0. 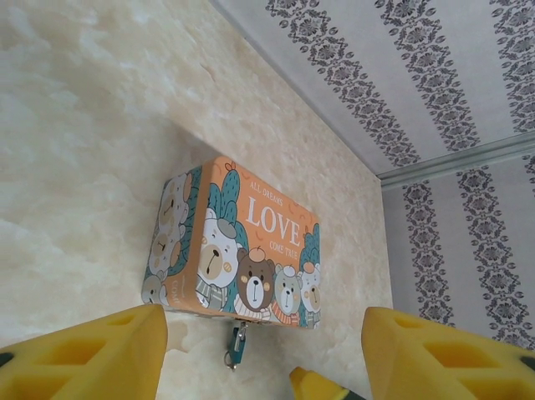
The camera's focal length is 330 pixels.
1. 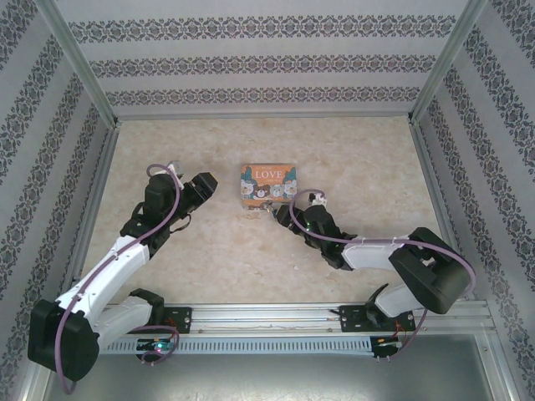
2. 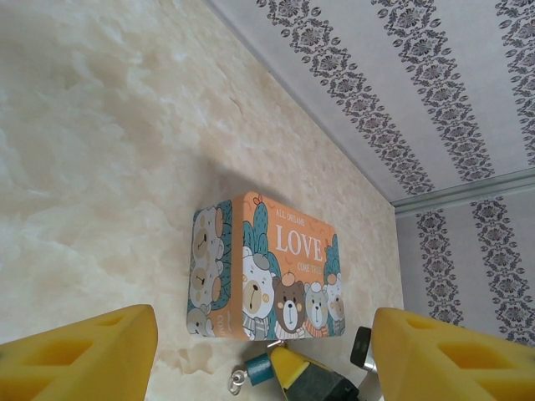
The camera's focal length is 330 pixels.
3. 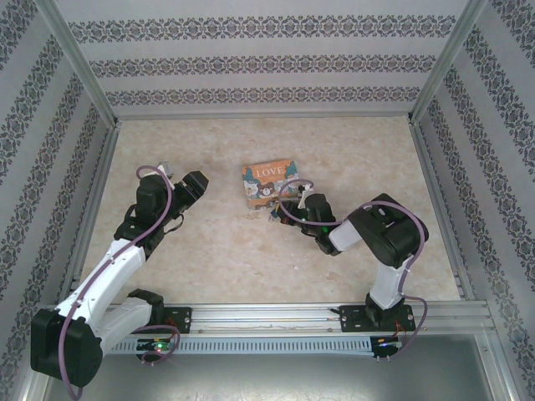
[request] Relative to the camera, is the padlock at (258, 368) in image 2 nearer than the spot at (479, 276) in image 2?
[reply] Yes.
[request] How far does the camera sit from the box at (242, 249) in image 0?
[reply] Roughly 11.0 inches.
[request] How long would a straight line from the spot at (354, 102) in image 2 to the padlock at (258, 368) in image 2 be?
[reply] Roughly 19.8 inches.
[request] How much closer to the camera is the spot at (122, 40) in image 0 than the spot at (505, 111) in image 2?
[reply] 11.7 inches.
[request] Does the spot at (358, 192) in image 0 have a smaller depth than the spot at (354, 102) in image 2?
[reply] No.
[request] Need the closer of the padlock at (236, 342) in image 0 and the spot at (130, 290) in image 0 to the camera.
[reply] The spot at (130, 290) in image 0.
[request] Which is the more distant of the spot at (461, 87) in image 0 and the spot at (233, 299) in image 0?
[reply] The spot at (461, 87) in image 0.
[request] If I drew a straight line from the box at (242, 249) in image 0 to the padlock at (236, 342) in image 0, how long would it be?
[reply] Roughly 4.4 inches.
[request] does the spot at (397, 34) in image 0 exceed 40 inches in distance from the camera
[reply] No.
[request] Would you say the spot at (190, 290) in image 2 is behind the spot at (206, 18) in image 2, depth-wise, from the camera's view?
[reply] No.
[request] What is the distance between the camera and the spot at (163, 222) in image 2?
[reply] Roughly 12.1 inches.
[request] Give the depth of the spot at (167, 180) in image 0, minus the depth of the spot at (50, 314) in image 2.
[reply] 4.0 inches.
